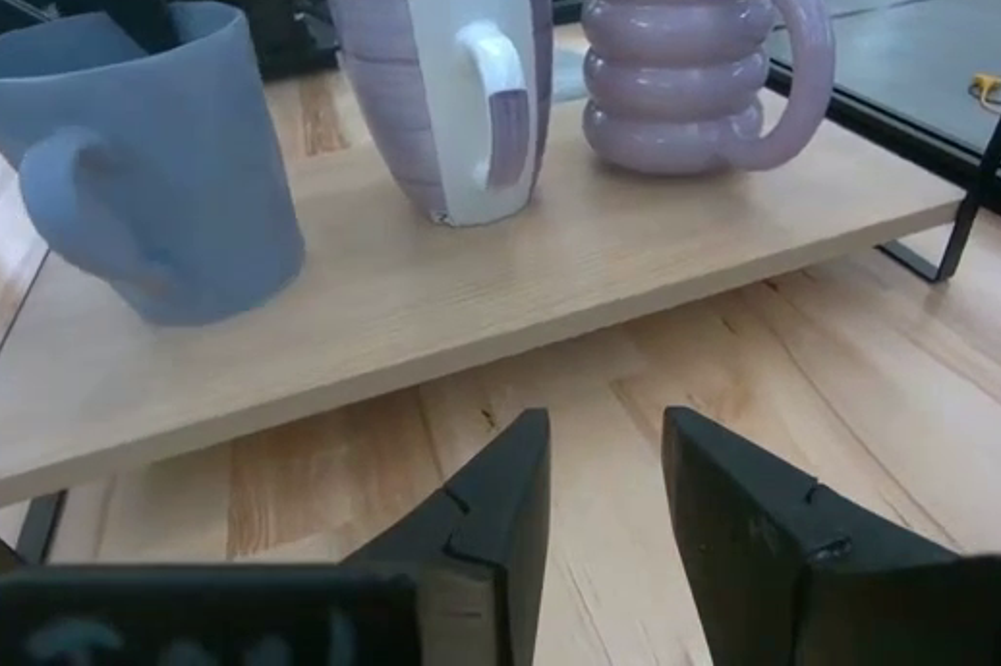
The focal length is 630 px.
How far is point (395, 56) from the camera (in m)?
0.224
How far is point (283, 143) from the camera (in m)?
0.491
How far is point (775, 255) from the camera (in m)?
0.254
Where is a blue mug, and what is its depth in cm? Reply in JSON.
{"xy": [132, 134], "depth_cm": 18.9}
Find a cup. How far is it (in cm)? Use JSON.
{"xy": [441, 29], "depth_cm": 21.5}
